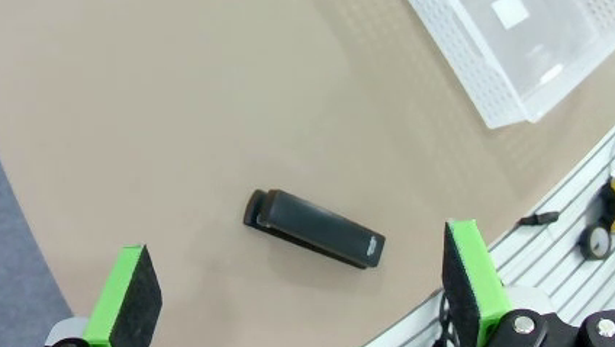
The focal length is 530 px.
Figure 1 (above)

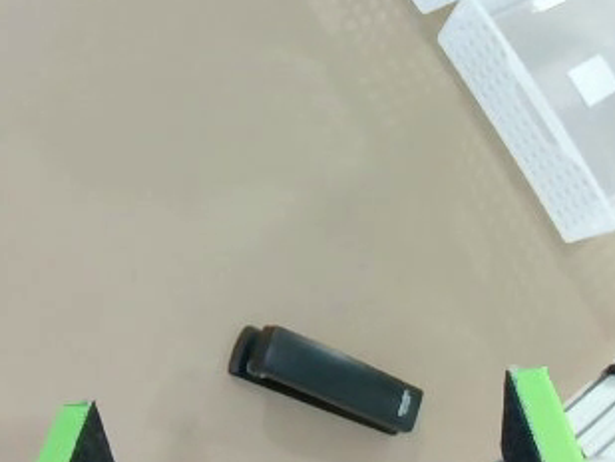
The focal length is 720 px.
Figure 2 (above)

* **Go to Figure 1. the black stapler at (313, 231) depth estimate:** 0.41 m
